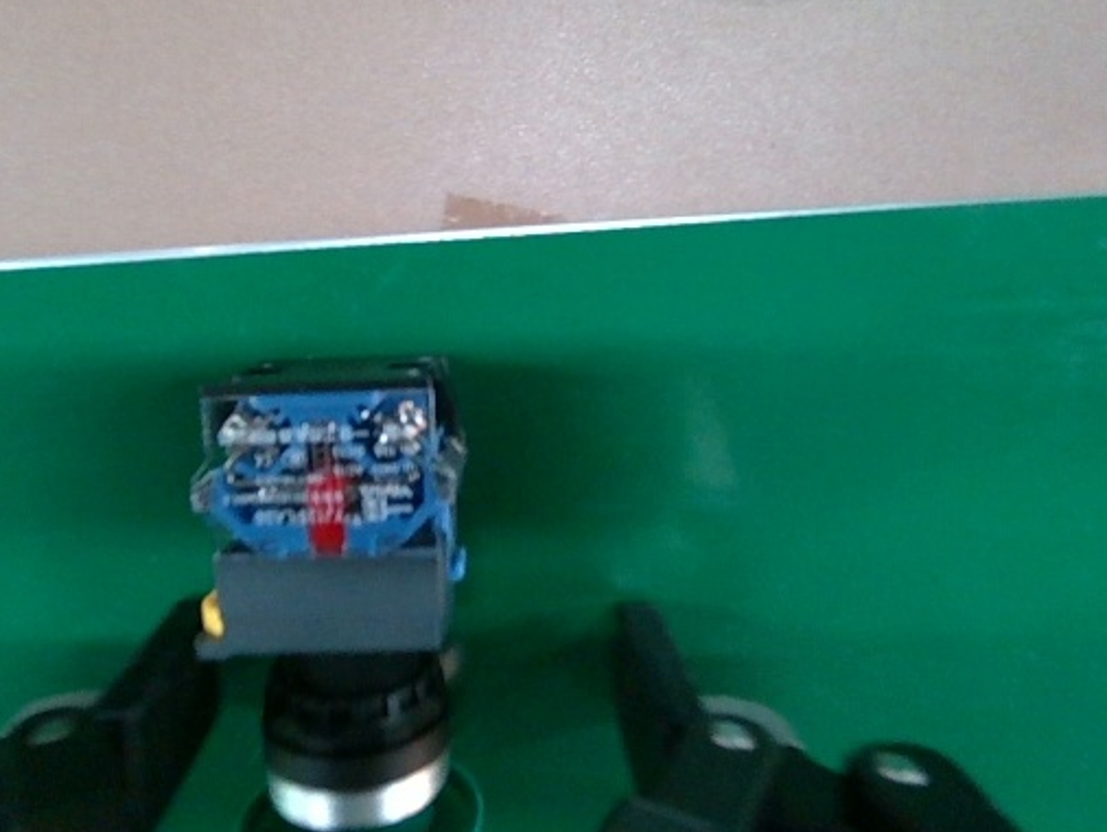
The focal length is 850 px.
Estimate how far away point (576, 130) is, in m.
0.21
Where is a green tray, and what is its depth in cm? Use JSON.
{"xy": [871, 443], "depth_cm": 14.0}
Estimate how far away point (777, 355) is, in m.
0.14
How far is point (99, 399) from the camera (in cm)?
14.5
